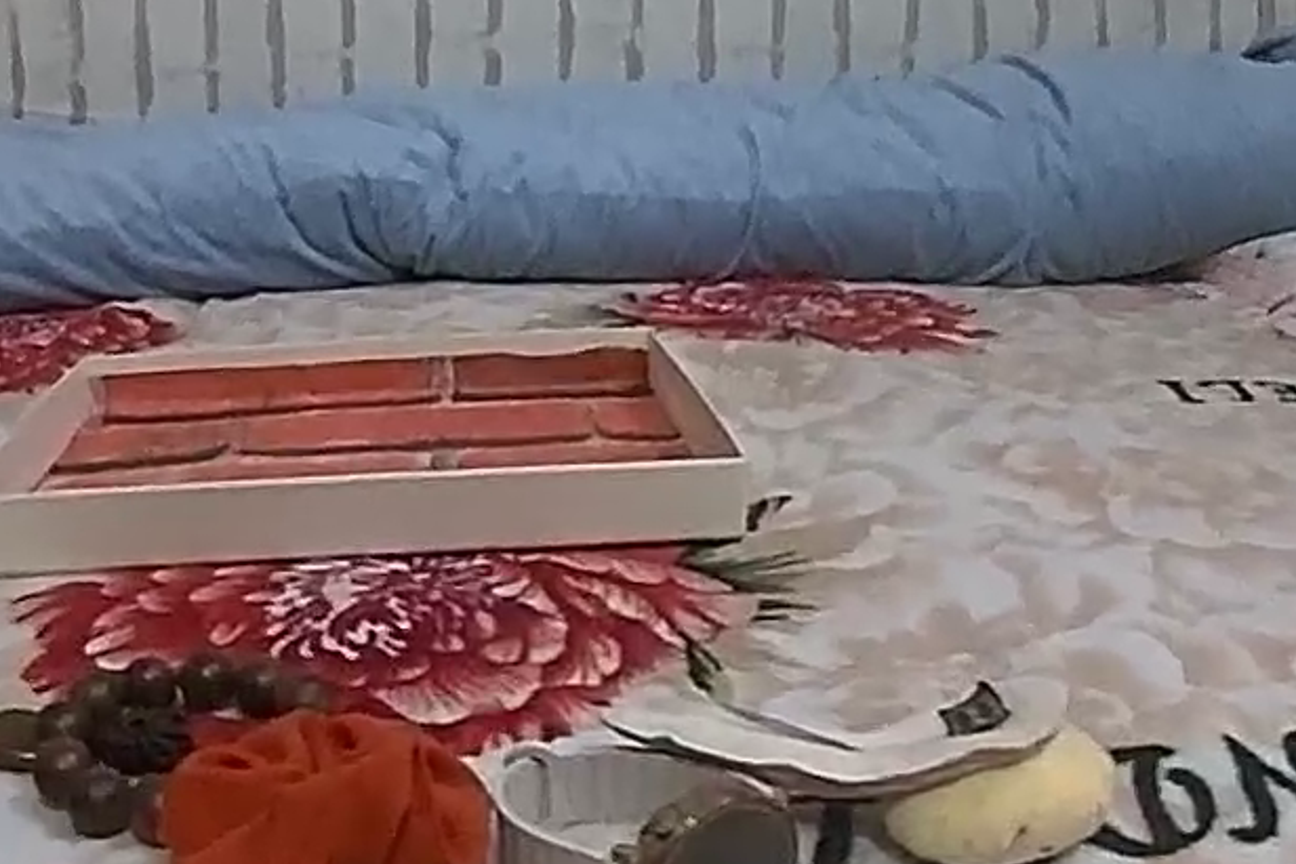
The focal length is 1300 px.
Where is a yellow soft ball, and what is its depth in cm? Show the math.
Pixel: (996, 823)
Edge pixels: (911, 857), (1114, 768)
Span in the image = sqrt((1114 - 911)^2 + (857 - 768)^2) = 222 px
Physical span ≈ 5.6 cm
Distance = focal length * physical span / span in the image = 1300 * 5.6 / 222 = 32.8 cm
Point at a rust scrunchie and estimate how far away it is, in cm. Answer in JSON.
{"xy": [318, 831], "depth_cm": 24.8}
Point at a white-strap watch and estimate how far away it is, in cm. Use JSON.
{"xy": [657, 850], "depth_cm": 28.4}
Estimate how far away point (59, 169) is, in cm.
97.9
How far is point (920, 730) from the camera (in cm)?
33.9
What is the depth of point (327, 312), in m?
0.939
